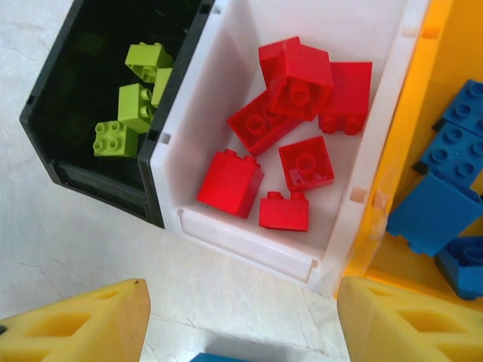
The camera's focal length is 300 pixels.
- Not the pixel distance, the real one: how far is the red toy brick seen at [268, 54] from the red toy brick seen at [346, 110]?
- 7.1 cm.
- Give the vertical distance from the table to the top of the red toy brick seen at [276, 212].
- 3.5 cm.
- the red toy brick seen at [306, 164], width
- 3.2 cm.
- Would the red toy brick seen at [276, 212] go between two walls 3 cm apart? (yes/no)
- Yes.
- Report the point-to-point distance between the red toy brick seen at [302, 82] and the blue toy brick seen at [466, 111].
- 10.5 cm.
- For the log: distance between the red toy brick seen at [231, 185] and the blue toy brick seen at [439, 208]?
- 12.4 cm.
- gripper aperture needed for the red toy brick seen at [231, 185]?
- 3.9 cm.
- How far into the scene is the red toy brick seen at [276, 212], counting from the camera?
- 19.3 cm.
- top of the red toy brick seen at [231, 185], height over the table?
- 3.5 cm.
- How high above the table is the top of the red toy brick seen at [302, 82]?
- 6.4 cm.
